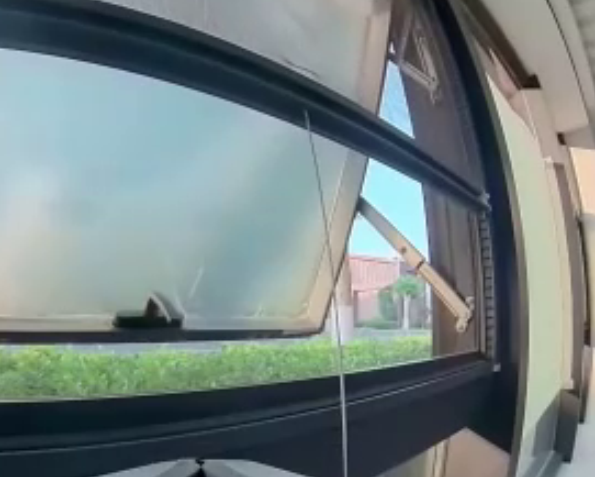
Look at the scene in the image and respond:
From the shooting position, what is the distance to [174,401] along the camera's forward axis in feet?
0.516

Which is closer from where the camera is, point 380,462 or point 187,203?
point 380,462

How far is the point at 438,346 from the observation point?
0.583m

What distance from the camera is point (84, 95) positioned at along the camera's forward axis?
39.3cm

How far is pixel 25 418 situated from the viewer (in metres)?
0.102

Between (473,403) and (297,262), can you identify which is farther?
(297,262)

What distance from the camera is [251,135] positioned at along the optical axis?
588mm

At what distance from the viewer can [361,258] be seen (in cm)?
71.6

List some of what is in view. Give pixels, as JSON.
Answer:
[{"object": "cord", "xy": [341, 379]}]

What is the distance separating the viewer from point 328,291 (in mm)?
730

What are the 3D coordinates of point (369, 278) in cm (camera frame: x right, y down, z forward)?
(15.1, 7.9, 70.9)

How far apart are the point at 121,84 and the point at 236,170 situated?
23.4 cm

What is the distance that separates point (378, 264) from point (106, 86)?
0.584m

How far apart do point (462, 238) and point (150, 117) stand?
1.733 feet

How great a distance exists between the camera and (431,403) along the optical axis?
1.103 feet

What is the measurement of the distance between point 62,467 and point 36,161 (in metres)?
0.418

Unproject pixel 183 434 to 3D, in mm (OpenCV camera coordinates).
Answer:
(-57, 105, 150)

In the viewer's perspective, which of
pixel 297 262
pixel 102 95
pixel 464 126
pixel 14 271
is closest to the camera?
pixel 14 271
